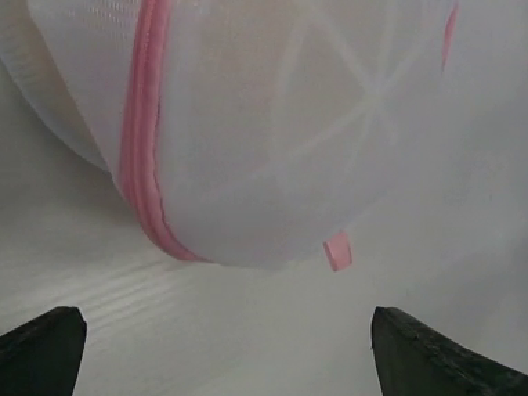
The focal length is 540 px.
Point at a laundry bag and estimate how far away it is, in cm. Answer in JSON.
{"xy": [245, 65], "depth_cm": 13.7}
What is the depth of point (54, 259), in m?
0.210
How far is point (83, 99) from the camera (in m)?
0.140
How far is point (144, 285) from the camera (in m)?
0.237
